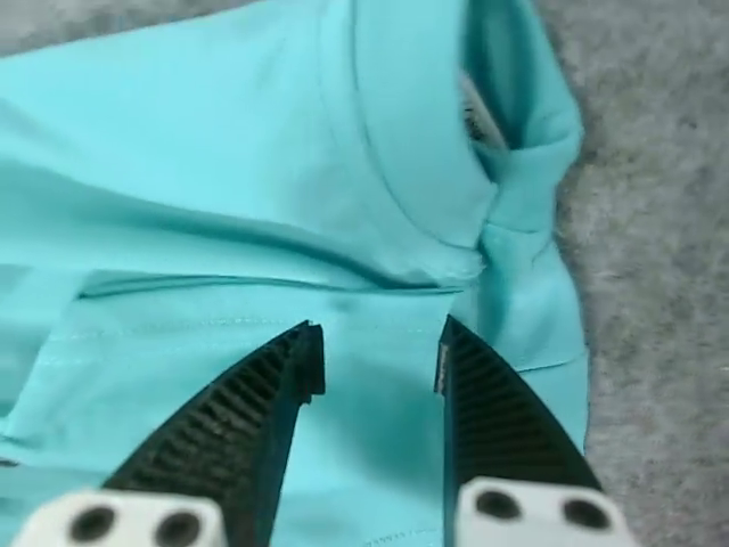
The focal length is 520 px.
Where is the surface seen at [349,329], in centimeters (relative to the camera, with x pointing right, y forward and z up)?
(-0.2, 13.9, -1.7)

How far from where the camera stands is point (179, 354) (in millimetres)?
136

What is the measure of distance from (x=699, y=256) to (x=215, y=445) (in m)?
0.13

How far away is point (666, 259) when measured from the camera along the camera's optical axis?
14.2 centimetres

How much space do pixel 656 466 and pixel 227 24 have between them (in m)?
0.19

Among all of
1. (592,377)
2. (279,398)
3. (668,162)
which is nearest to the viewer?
(279,398)

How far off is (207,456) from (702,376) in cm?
15.2

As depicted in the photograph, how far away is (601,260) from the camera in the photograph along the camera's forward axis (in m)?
0.14

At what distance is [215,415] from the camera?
0.10 m

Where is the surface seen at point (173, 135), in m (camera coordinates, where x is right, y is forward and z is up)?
(-0.040, 0.114, 0.029)

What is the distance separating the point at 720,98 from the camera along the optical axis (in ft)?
0.40

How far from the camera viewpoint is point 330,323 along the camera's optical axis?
13.8 centimetres

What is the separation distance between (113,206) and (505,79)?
0.309 feet

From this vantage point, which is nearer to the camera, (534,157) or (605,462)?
(534,157)

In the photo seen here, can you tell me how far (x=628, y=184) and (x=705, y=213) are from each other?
0.02 m

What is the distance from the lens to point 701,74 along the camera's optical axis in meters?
0.12

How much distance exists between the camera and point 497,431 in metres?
0.09

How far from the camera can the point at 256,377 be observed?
0.355 ft

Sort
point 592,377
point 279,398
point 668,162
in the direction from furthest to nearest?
point 592,377, point 668,162, point 279,398

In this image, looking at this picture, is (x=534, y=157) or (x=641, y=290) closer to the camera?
(x=534, y=157)

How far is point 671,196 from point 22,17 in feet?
0.53

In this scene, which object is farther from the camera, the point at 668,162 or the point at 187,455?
the point at 668,162

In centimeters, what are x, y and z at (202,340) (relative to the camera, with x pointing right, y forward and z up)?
(-4.1, 13.6, -1.9)
